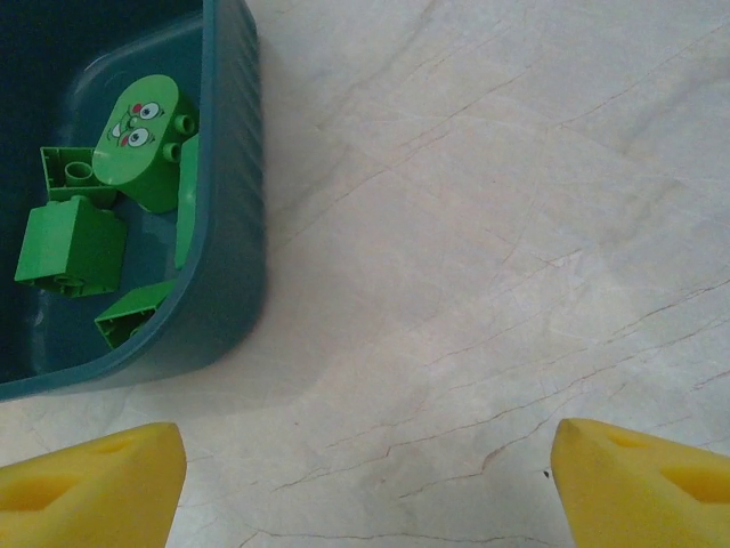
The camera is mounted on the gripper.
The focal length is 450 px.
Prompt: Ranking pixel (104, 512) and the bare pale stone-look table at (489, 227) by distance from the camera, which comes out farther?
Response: bare pale stone-look table at (489, 227)

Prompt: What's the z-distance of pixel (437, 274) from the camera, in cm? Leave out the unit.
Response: 18

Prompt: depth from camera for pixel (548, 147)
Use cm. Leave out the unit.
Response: 19

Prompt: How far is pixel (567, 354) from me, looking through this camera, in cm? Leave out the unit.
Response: 16

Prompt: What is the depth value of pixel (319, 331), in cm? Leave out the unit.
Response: 19

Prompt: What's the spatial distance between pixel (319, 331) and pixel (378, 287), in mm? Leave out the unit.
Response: 31

